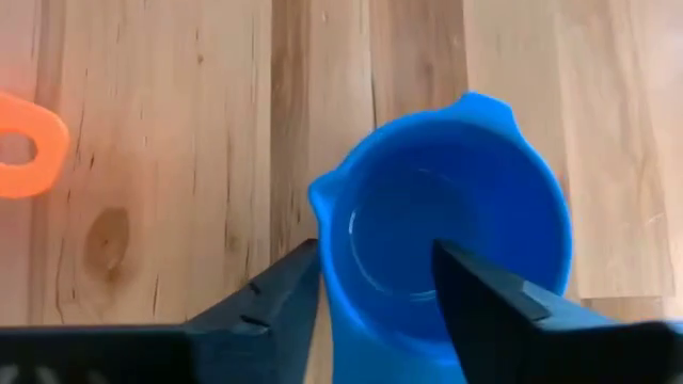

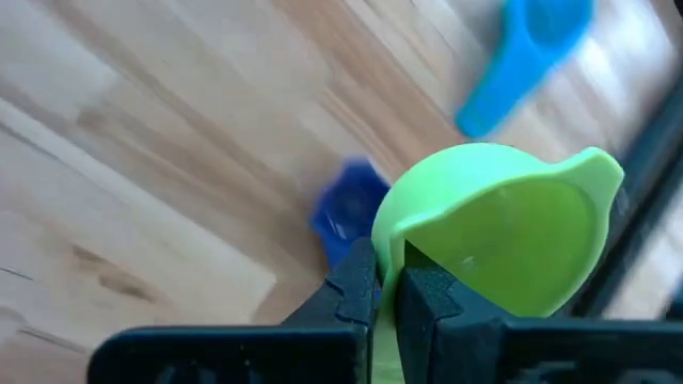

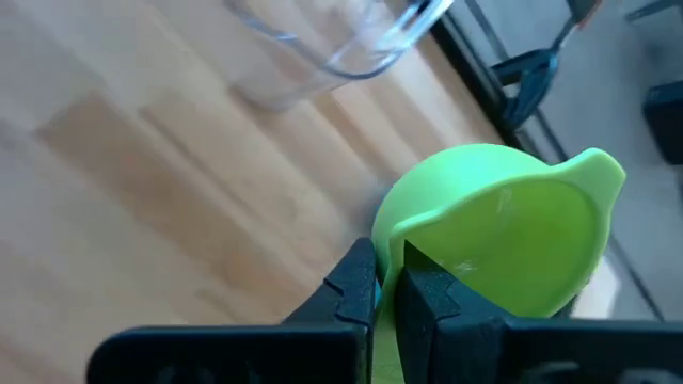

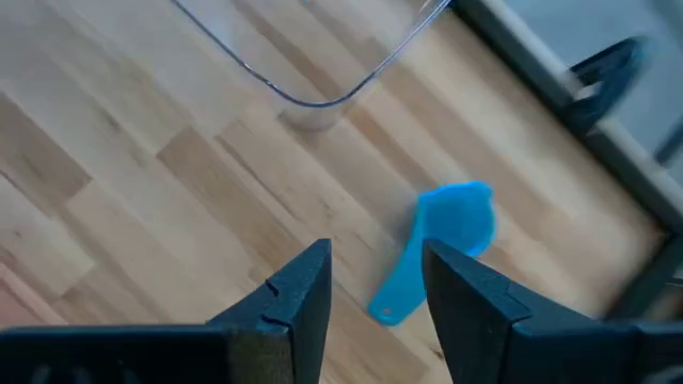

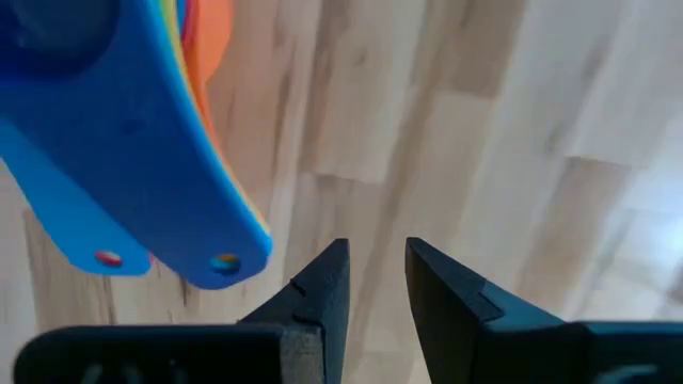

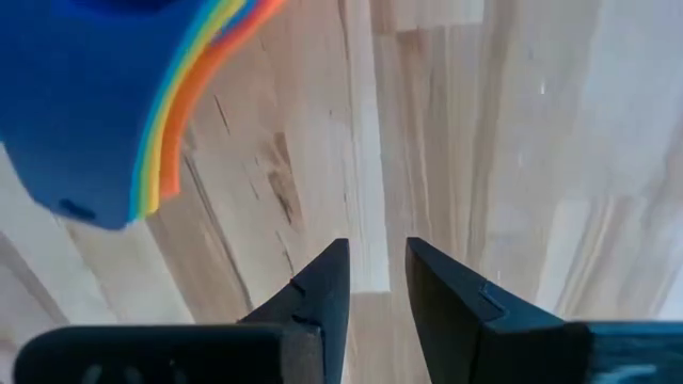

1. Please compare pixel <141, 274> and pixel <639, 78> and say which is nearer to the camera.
Pixel <639, 78>
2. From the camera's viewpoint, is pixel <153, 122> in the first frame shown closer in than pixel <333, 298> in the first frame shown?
No
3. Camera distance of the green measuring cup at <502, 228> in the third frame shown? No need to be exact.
125 millimetres
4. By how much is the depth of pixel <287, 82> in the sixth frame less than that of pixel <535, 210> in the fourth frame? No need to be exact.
165 millimetres
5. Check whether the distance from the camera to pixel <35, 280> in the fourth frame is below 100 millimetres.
No
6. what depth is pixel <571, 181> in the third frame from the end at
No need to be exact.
323 millimetres
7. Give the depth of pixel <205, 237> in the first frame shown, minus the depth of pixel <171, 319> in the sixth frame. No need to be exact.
-92 millimetres
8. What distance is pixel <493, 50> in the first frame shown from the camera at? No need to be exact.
159 millimetres
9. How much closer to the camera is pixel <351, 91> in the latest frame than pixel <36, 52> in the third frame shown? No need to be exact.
26 millimetres
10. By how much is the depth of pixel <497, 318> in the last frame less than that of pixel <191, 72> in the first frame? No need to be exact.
89 millimetres
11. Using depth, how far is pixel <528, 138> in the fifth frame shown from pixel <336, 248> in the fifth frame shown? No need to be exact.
125 millimetres
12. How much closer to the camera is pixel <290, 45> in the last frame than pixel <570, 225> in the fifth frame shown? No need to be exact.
43 millimetres
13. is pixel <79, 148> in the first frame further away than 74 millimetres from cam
Yes
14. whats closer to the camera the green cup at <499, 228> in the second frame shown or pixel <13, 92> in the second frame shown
The green cup at <499, 228> in the second frame shown
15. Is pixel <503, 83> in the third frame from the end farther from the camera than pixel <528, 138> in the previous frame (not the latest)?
Yes
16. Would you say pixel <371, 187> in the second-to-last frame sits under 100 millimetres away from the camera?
No
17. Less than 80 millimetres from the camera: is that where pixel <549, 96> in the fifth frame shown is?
No
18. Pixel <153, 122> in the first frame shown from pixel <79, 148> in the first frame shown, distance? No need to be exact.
32 millimetres
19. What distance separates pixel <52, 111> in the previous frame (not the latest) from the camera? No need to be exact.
91 millimetres
